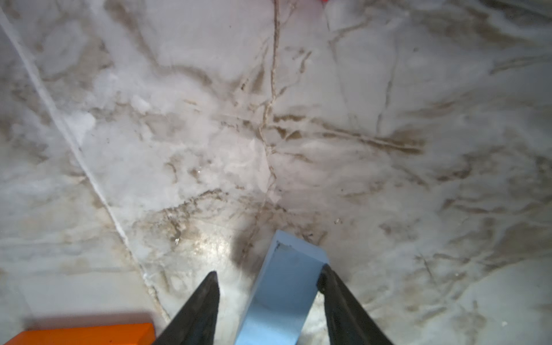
- Work out how much the end effector should move sideways and vertically to point at the matte light-blue rectangular bar block at column 283, row 292.
- Right: 5 mm / down: 3 mm
